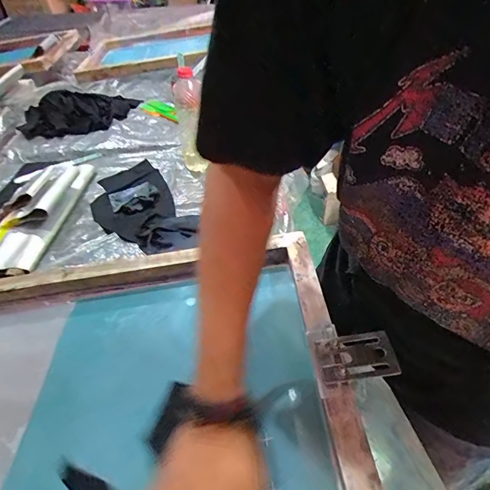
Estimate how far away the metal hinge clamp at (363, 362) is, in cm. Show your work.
Opposite edges: (318, 363), (393, 350)
Real span ≈ 8.3 cm
Span in the image = √((393 − 318)² + (363 − 350)²) = 76 px
Focal length ≈ 350 px
Distance = focal length × real span / span in the image = 350 × 8.3 / 76 = 38.2 cm
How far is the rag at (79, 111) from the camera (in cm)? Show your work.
Opposite edges: (24, 116), (142, 102)
Real span ≈ 37.2 cm
Span in the image = √((142 − 24)² + (116 − 102)²) = 119 px
Distance = focal length × real span / span in the image = 350 × 37.2 / 119 = 109.4 cm
